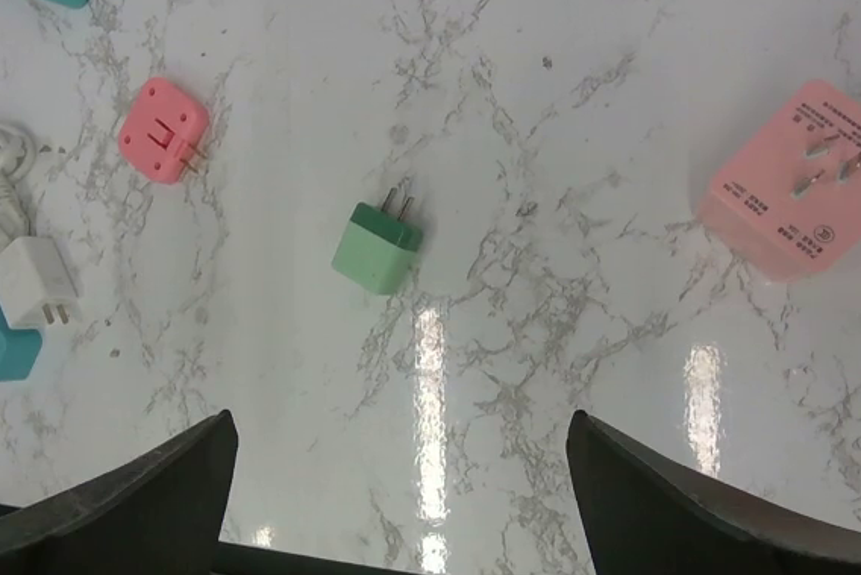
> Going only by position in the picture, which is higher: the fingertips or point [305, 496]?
In the picture, the fingertips appear higher than point [305, 496].
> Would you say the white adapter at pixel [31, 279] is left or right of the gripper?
For the white adapter at pixel [31, 279], it's left.
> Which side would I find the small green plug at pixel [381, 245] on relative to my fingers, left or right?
Hmm, left.
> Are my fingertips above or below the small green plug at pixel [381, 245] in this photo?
The fingertips appear below the small green plug at pixel [381, 245] in the photo.
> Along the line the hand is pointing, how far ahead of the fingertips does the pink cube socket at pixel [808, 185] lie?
That'd be 4.9 inches.
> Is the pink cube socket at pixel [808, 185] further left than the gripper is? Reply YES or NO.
NO
